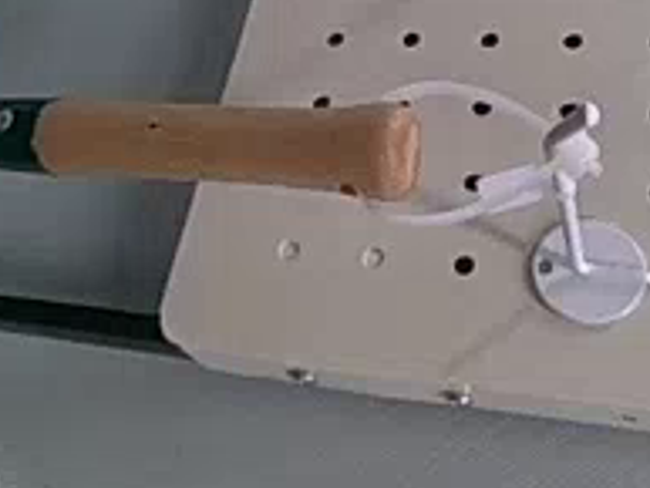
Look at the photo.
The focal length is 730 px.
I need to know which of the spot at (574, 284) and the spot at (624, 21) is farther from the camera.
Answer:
the spot at (624, 21)
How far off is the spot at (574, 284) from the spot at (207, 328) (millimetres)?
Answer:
~115 millimetres
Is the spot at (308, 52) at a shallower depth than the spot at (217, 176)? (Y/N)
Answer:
N
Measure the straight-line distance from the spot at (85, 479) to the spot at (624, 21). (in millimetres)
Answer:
~251 millimetres
